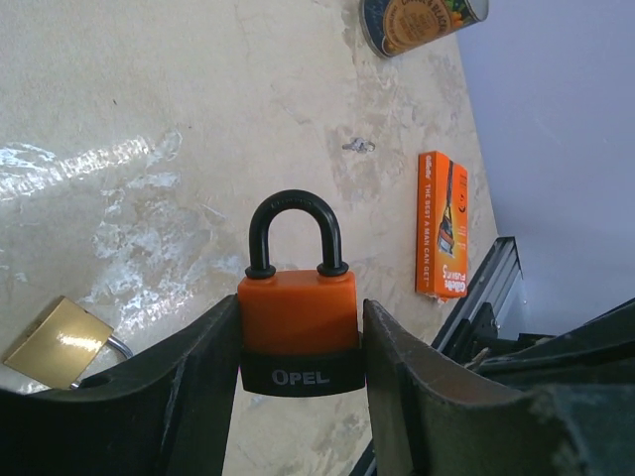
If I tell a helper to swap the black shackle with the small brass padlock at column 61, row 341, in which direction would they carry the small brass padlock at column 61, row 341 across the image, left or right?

right

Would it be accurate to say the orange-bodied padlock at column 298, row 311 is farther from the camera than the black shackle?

no

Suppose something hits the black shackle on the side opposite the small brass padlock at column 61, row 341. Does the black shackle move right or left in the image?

left

